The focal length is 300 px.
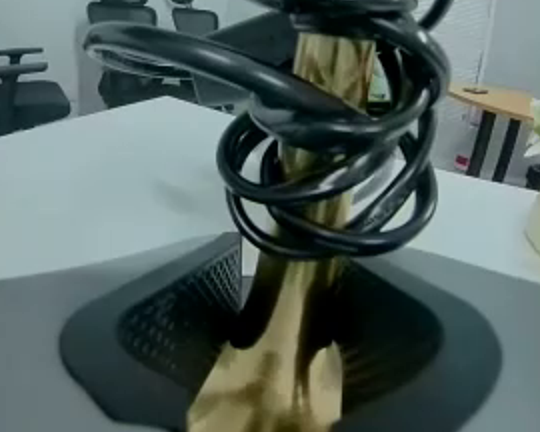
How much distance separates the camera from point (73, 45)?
145.2 centimetres

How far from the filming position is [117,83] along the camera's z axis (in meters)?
1.448

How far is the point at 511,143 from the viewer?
142.0 centimetres

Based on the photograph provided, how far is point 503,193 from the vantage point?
0.360 meters

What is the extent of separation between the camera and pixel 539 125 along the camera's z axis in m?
0.244

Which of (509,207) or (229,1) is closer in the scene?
(509,207)

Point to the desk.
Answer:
(17, 189)

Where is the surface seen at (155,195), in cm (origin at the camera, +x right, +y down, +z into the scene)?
(-11.6, -1.7, 30.6)

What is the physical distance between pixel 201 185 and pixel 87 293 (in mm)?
164

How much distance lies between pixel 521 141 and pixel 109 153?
2214mm

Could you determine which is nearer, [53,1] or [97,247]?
[97,247]

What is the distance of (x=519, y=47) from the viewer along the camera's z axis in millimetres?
1373

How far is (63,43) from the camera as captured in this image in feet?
4.579

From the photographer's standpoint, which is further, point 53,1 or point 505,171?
point 505,171

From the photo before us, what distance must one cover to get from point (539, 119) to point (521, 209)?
12.7 centimetres

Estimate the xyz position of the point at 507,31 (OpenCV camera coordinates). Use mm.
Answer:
(1558, -1052, 1353)

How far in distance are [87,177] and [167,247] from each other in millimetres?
142

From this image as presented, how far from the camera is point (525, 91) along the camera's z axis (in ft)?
4.922
